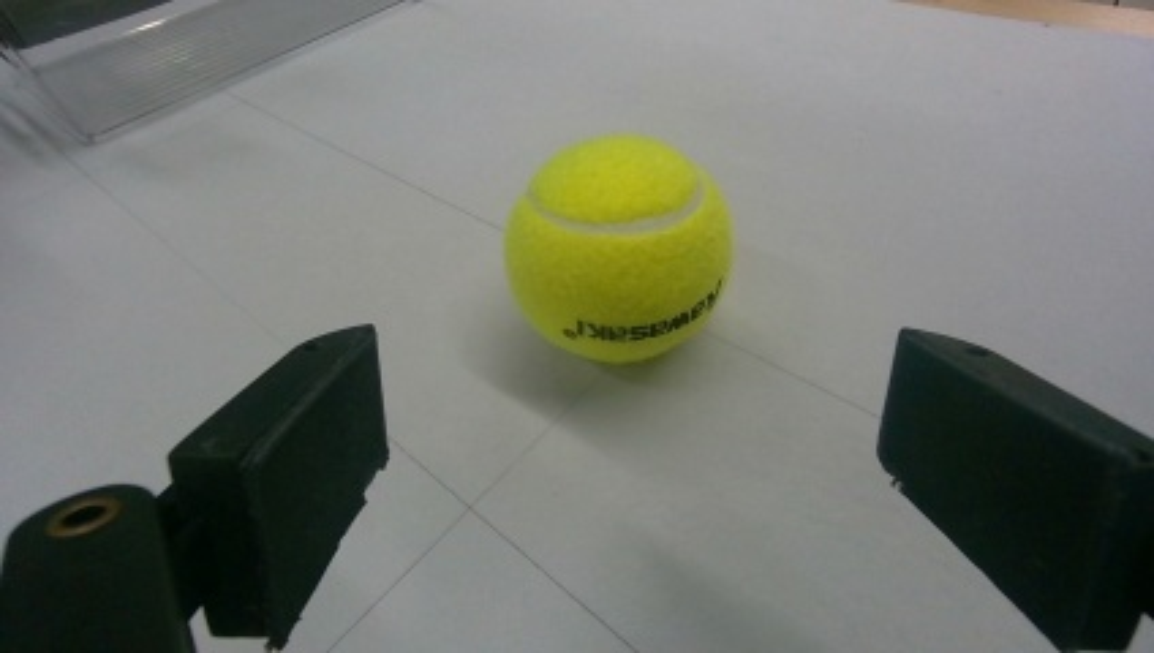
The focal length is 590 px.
The real width of the yellow felt tennis ball located at (619, 232) is roughly 61 millimeters.
The yellow felt tennis ball located at (619, 232) appears at a camera distance of 147 millimeters.
